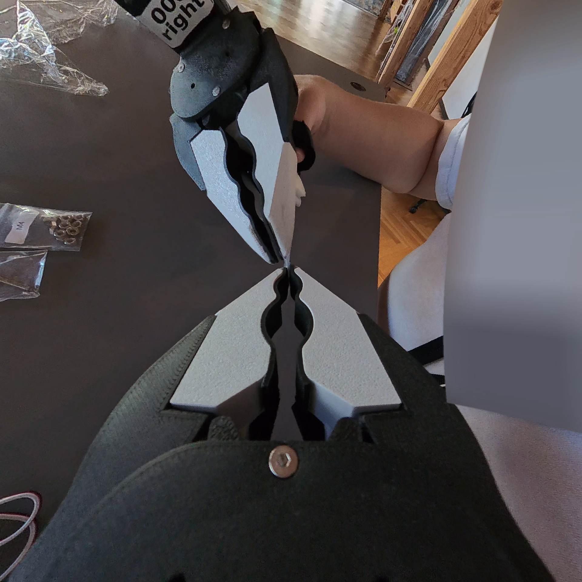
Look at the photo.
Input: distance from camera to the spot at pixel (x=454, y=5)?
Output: 381.7 cm
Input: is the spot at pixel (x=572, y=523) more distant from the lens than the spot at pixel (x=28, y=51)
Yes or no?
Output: no
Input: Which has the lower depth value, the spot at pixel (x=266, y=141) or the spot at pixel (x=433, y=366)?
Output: the spot at pixel (x=266, y=141)
